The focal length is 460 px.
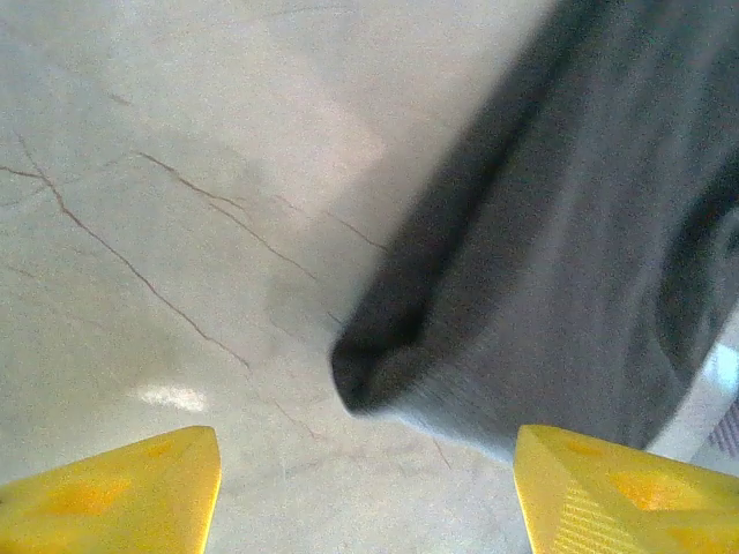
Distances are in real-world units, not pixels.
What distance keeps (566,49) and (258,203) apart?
95 millimetres

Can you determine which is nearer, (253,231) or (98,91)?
(98,91)

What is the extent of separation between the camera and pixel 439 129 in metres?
0.110

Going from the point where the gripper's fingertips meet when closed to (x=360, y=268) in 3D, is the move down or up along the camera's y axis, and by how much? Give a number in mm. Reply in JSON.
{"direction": "up", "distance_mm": 38}

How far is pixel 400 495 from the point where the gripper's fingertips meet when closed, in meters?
0.100

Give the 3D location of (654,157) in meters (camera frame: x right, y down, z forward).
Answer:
(0.104, -0.043, 0.160)

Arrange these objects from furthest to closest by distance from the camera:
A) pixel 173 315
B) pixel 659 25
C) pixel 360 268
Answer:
pixel 659 25
pixel 360 268
pixel 173 315

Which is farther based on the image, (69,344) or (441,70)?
(441,70)

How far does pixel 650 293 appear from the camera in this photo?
0.186 m

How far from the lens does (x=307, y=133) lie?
91mm

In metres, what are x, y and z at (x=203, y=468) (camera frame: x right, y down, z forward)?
(-0.030, 0.036, 0.085)

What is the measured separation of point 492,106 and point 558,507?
9.2 cm

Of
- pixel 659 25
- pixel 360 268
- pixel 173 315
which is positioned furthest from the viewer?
pixel 659 25

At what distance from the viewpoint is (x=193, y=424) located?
0.347ft

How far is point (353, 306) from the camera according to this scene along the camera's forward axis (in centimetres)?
11.8

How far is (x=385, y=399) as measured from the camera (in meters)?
0.108

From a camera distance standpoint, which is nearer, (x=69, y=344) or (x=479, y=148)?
(x=69, y=344)

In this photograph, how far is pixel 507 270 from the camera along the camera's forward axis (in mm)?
120

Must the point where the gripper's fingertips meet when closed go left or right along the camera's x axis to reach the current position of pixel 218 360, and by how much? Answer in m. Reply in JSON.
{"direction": "left", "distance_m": 0.033}

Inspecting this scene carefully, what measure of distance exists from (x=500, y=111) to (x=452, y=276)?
45 mm

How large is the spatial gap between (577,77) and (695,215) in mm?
112

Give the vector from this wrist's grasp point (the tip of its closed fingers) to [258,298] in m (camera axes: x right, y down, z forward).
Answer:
(-0.024, -0.031, 0.008)

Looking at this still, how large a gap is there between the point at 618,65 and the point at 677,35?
0.111 feet

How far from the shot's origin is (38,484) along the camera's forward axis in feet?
0.220

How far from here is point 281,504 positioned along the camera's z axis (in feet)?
0.453

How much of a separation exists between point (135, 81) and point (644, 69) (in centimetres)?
14.6

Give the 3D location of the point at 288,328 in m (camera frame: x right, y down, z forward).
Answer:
(-0.018, 0.012, 0.109)
